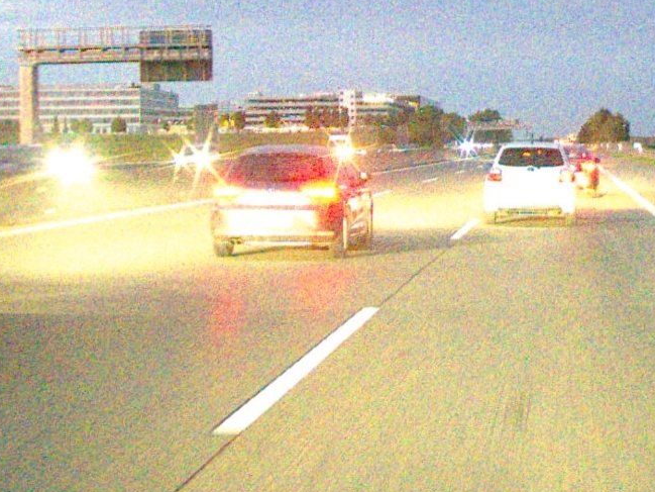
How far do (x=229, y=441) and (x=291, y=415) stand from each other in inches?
34.8

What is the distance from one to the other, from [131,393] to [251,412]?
1.16 m

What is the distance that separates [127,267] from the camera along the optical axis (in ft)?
68.4

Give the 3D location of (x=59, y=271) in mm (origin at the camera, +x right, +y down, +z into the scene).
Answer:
(-3110, 269, 20026)

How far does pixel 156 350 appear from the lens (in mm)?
12496

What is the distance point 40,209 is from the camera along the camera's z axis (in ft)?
103

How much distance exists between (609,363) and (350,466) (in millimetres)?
3893

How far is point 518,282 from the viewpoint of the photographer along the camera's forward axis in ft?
60.1

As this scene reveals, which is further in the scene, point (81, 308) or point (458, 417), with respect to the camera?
point (81, 308)

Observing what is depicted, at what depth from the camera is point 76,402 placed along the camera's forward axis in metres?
10.2

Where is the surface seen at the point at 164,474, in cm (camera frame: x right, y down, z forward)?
(-74, 101, 792)

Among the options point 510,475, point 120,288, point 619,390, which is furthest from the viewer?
point 120,288

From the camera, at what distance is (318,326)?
13.9m

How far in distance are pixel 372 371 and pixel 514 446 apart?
9.46 feet

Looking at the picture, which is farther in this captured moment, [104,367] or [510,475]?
[104,367]

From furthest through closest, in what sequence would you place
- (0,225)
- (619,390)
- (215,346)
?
(0,225)
(215,346)
(619,390)

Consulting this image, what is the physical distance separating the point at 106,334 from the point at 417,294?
4044mm

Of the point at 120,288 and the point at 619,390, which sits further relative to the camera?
the point at 120,288

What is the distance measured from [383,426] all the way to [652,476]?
1950 millimetres

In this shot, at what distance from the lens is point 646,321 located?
14.0 m

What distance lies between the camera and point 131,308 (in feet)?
51.6

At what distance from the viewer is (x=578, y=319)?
565 inches

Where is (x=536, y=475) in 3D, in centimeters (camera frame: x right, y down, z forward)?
(98, 104, 773)
